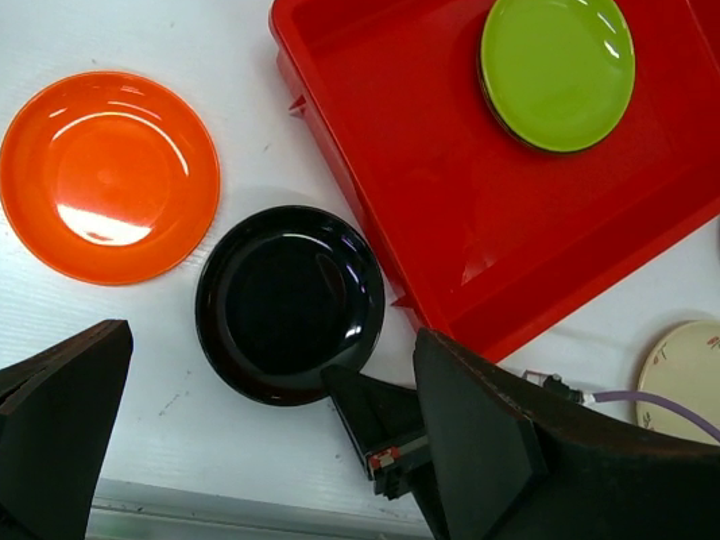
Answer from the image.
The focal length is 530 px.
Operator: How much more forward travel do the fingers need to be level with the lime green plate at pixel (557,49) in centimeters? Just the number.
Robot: 36.2
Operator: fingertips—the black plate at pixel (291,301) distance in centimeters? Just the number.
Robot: 26.1
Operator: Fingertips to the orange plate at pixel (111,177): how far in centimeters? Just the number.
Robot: 27.9
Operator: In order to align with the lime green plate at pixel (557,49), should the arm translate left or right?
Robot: right
